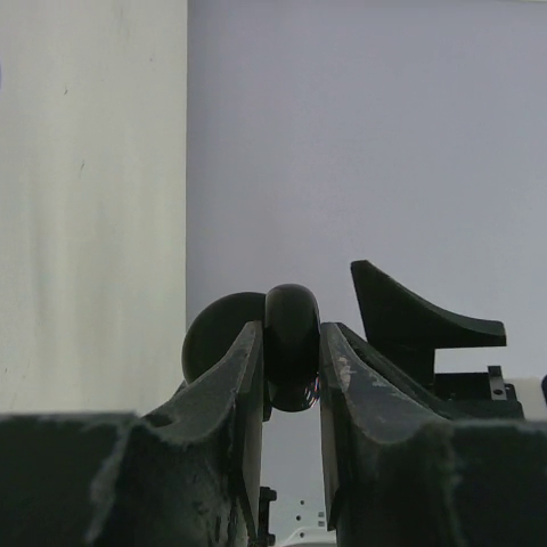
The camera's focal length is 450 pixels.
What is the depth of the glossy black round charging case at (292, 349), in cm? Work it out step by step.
Physical size ≈ 4.4 cm
Opposite edges: (292, 284), (292, 411)
Size in the image = 411 - 284 = 127 px
Distance = focal length * physical size / size in the image = 450 * 4.4 / 127 = 15.6 cm
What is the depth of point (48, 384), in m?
0.320
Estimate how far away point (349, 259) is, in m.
0.797
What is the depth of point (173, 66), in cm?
62.8
